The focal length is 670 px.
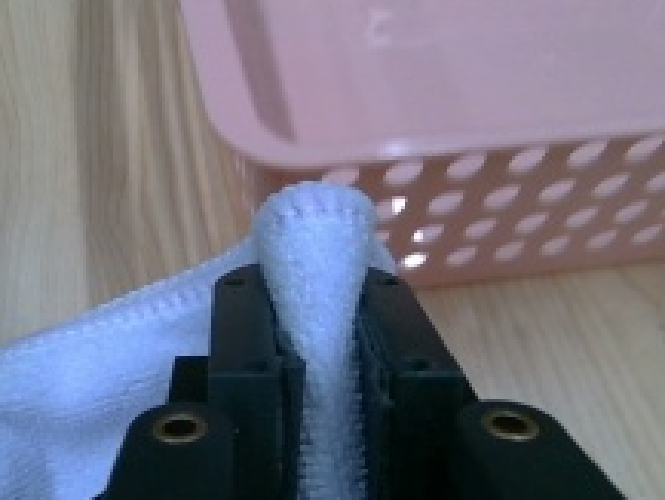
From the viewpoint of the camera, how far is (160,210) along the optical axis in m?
0.224

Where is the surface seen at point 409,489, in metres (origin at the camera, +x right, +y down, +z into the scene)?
(0.009, 0.028, 0.079)

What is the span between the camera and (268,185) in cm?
14.4

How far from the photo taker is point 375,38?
27.8cm

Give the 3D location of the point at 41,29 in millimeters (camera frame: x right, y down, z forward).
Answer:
(-118, -90, 259)

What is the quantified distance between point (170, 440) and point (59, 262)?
0.159 m

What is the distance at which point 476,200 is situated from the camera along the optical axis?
0.172m

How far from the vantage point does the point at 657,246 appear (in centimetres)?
22.3

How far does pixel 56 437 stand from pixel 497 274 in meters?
0.148

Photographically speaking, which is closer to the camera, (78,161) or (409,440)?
(409,440)

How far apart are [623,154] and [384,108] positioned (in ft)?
0.360

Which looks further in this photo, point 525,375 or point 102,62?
point 102,62

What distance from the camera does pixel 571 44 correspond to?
29.1cm

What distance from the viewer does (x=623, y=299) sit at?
22.8 centimetres

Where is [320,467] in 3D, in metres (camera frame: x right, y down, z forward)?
(-0.002, 0.029, 0.089)

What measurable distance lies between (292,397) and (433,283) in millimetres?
131

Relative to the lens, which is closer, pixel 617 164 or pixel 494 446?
pixel 494 446

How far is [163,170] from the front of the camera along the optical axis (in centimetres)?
23.2

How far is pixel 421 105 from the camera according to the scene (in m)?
0.263

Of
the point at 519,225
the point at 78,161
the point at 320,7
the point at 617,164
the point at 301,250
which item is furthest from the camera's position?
the point at 320,7

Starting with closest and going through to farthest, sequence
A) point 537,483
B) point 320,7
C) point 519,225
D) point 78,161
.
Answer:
point 537,483 → point 519,225 → point 78,161 → point 320,7

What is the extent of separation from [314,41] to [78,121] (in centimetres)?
9.9
